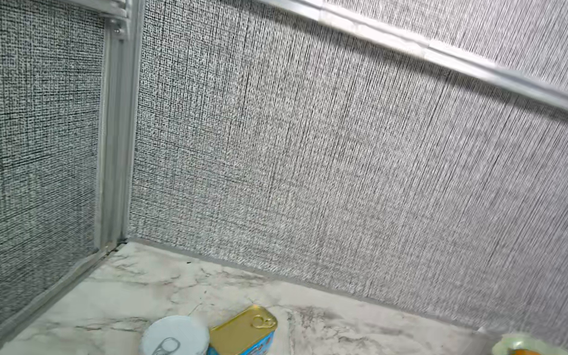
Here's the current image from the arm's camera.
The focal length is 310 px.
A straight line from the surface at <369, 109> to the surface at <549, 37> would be 31.8 cm long.
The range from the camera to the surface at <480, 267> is 61.2 cm.
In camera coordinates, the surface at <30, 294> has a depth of 47.4 cm.
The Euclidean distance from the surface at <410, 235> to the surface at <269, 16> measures 46.8 cm.
